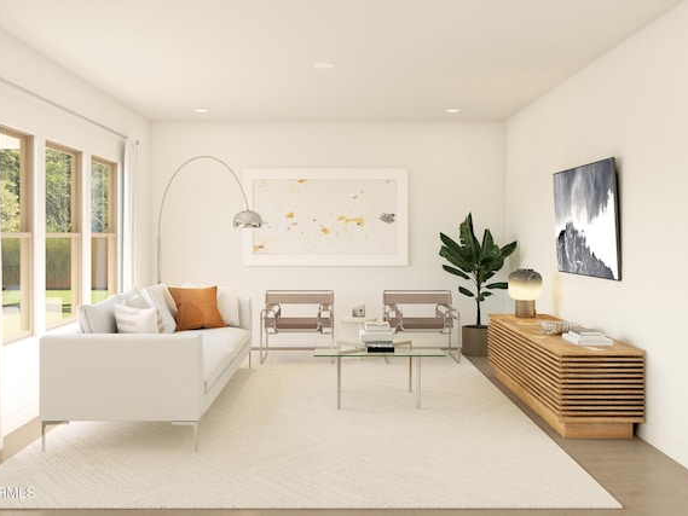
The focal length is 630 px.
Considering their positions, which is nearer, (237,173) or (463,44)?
(463,44)

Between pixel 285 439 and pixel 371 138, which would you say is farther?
pixel 371 138

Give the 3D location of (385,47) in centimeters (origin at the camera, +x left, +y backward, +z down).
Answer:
(-31, -470, -157)

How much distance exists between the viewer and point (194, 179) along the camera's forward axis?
304 inches

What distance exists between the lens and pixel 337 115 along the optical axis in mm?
7257

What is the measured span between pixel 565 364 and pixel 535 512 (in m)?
1.45

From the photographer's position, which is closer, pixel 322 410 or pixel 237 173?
pixel 322 410

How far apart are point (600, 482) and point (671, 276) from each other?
1347mm

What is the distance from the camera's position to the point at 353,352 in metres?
5.03

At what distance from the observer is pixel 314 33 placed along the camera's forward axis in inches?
172

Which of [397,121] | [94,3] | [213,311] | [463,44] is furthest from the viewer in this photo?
[397,121]

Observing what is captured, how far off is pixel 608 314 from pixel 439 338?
3.21m

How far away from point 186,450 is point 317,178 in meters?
4.36

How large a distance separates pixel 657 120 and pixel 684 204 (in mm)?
644

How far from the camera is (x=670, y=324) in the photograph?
154 inches

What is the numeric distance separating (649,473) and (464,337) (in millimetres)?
3739

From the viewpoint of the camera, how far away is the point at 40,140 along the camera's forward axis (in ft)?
16.2

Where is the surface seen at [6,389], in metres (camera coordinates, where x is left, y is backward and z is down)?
(2.40, -4.46, 0.94)

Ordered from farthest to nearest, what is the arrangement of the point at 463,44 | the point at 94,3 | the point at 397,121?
the point at 397,121 → the point at 463,44 → the point at 94,3

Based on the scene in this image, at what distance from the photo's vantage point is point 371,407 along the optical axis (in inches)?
197

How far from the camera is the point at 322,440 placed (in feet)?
13.7

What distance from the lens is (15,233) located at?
465 cm

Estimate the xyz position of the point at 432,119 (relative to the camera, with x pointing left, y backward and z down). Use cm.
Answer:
(-105, -753, -166)
